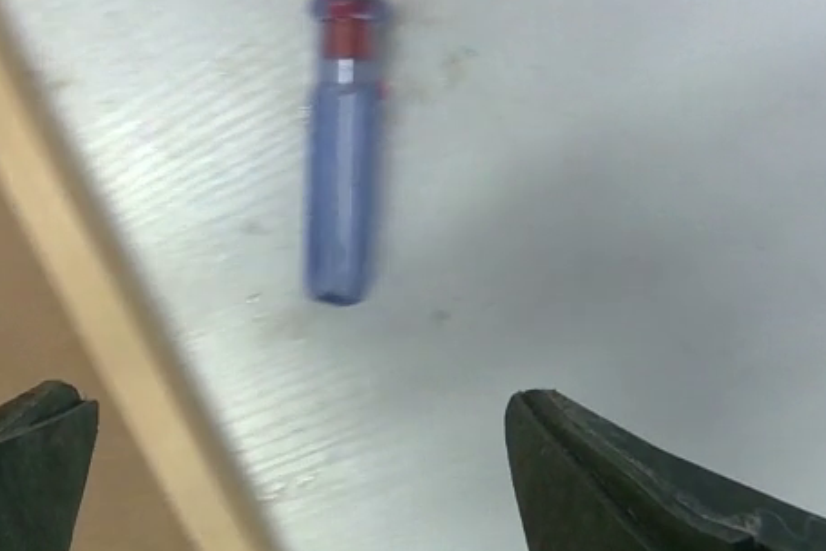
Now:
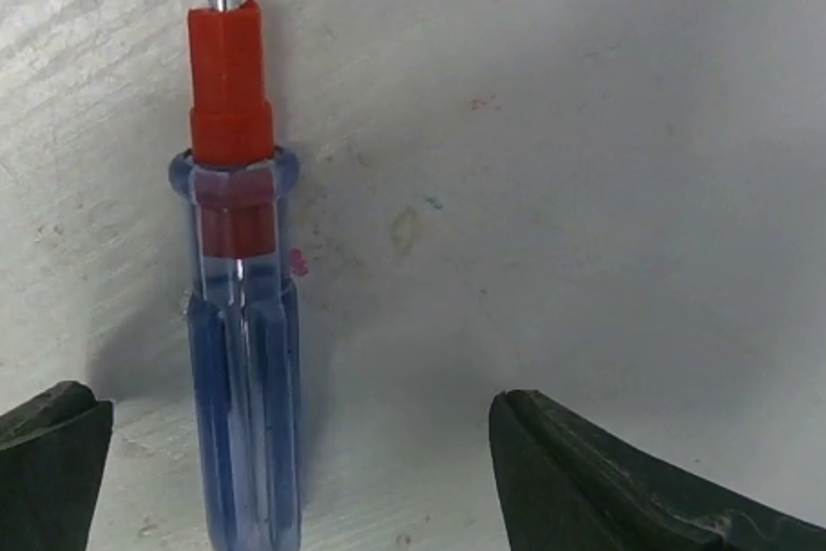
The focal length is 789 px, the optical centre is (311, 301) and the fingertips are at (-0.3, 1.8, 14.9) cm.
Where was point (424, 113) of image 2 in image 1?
out of view
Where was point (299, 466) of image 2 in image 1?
[372, 222]
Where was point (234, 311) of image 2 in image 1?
[337, 93]
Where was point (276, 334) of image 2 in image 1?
[363, 115]
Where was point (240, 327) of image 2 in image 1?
[339, 105]
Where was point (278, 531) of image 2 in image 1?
[355, 267]
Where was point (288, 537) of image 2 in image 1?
[360, 275]
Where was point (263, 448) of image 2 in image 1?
[349, 200]
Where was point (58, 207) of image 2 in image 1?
[227, 45]
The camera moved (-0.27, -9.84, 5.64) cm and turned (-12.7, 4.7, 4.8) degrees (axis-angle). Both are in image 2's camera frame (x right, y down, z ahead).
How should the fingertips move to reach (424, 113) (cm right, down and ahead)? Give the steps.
Match in image 1: out of view, so can't triangulate
Estimated depth: about 13.2 cm
Right of the camera = (x - centre x) * depth / focal length = (424 - 311) * 13.2 / 789 = 1.9 cm
Down from the camera = (y - centre y) * depth / focal length = (113 - 301) * 13.2 / 789 = -3.1 cm
From the fingertips = (right, down, depth) - fingertips = (1.9, -3.1, 13.2) - (-0.3, 1.8, 14.9) = (2.2, -4.9, -1.7) cm
Between the fingers? no
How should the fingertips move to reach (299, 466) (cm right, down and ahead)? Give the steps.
Match in image 1: (372, 222)
Lens distortion: small
Corrected for the turn = (372, 222) rotated by (12.7, -4.7, -4.8) degrees = (294, 36)
Disparity in y = 36 - 466 = -430 px
Pixels from centre = 36 - 301 = -265 px
Depth = (focal length * move down - pixels from centre * move ahead) / disparity = (789 * (-9.84) - (-265) * 5.64) / (-430) = (-7763.76 - (-1494.6)) / (-430) = -6269.16 / (-430) = 14.6 cm
Right of the camera = (x - centre x) * depth / focal length = (299 - 311) * 14.6 / 789 = -0.2 cm
Down from the camera = (y - centre y) * depth / focal length = (466 - 301) * 14.6 / 789 = 3.1 cm
From the fingertips = (right, down, depth) - fingertips = (-0.2, 3.1, 14.6) - (-0.3, 1.8, 14.9) = (0.1, 1.3, -0.3) cm
Between the fingers? yes
